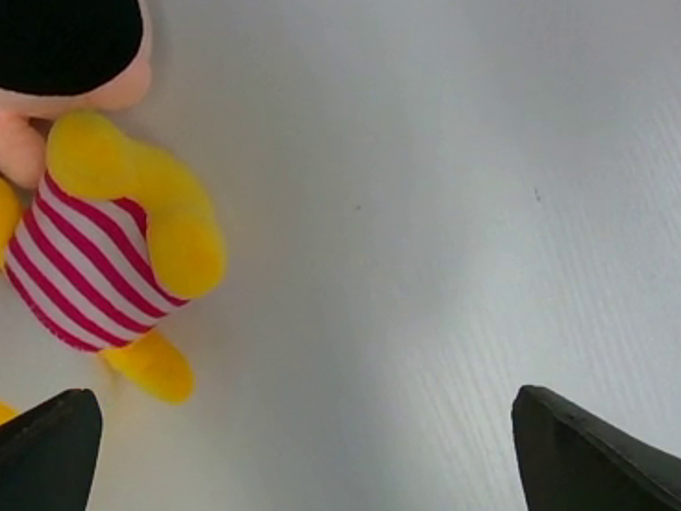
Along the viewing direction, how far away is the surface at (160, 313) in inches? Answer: approximately 12.7 inches
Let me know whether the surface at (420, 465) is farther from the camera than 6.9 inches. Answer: yes
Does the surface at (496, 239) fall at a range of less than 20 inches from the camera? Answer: yes
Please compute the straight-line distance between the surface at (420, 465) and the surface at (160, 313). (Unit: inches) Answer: approximately 6.0 inches
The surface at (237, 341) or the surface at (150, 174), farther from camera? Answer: the surface at (237, 341)
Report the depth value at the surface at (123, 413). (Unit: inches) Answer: approximately 14.7 inches
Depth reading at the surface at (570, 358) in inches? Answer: approximately 14.1 inches
